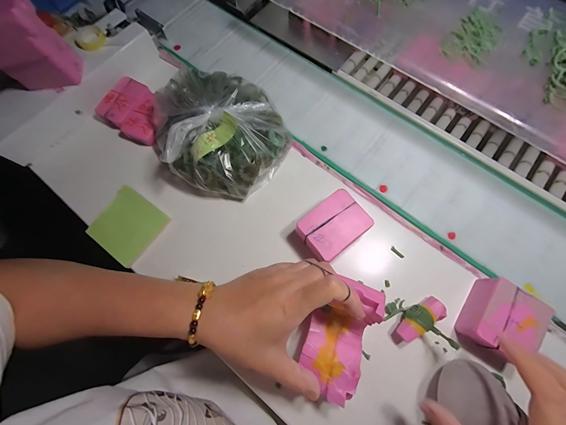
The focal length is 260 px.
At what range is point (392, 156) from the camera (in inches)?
13.33

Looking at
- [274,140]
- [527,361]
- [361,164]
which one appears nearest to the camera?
[527,361]

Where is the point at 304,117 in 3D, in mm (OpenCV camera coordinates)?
(31, -133, 361)

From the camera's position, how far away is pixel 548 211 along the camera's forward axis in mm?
316

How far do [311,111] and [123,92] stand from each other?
0.27 meters

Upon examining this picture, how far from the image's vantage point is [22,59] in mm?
297

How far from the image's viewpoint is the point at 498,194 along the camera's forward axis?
31.9 cm

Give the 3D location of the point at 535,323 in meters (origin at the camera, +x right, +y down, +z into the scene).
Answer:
(0.251, 0.110, 0.256)

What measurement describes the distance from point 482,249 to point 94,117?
0.55 metres

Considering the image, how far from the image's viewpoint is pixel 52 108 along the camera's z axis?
1.124ft

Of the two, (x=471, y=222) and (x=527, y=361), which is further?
(x=471, y=222)

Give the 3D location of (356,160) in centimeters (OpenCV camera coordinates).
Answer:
(9.8, -7.0, 34.2)

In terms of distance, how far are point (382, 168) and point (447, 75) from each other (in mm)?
174

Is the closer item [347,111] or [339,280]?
[339,280]

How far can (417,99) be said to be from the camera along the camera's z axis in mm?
379

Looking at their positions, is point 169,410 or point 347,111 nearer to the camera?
point 169,410

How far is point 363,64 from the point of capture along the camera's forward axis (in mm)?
401

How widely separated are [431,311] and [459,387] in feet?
0.22

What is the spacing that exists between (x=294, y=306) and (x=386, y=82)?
35.7 cm

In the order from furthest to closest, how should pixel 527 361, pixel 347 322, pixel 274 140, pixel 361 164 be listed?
pixel 361 164, pixel 274 140, pixel 347 322, pixel 527 361

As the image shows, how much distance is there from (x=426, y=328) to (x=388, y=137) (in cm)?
23.6

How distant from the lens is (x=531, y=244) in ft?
0.98

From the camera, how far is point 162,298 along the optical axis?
0.746 feet
